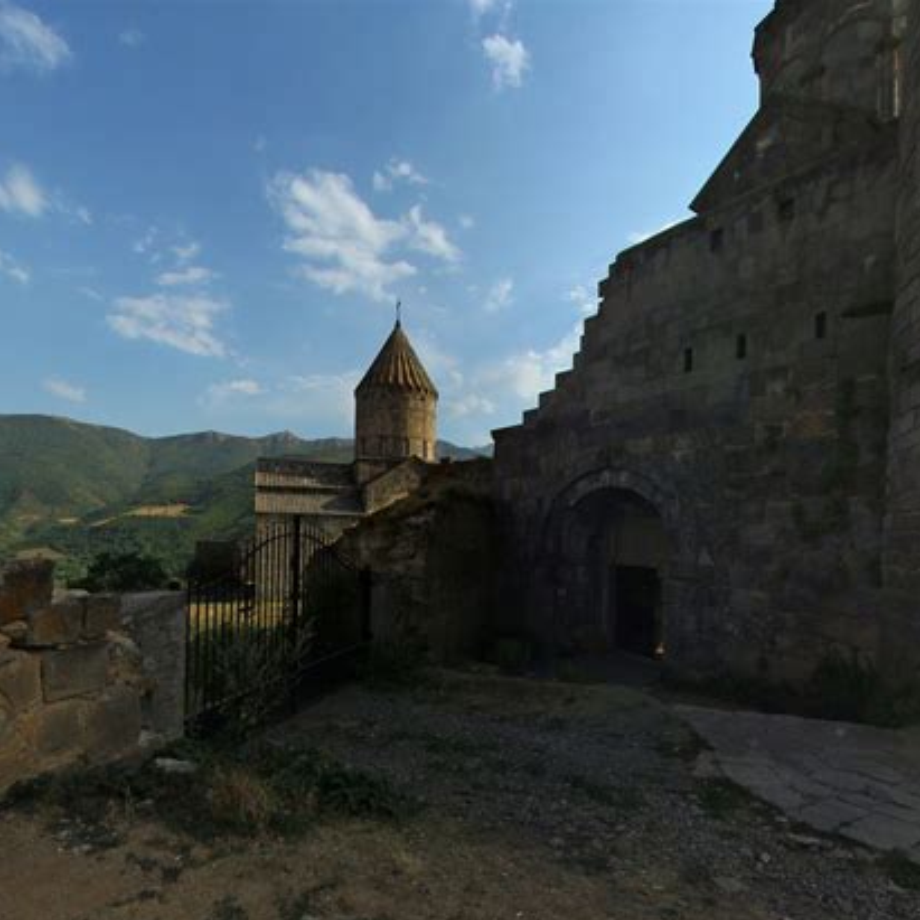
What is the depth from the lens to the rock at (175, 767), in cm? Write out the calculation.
Edges: (154, 764), (197, 766)
True span parallel to the image plane ≈ 31.1 cm
Apparent span = √((197 - 154)² + (766 - 764)²) = 43 px
Focal length ≈ 590 px
Depth = focal length · true span / apparent span = 590 · 31.1 / 43 = 426.7 cm
